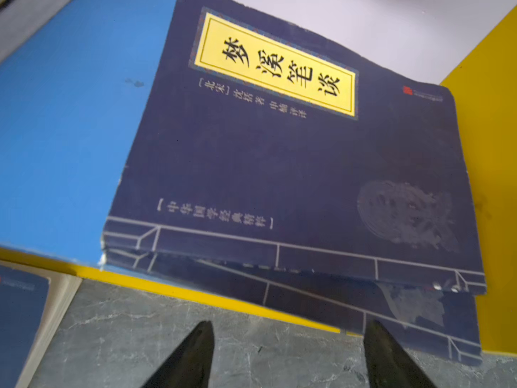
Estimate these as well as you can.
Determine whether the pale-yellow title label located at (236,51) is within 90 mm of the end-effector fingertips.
nope
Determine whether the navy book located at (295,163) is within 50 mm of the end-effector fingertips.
nope
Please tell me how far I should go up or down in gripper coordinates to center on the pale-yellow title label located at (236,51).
97 mm up
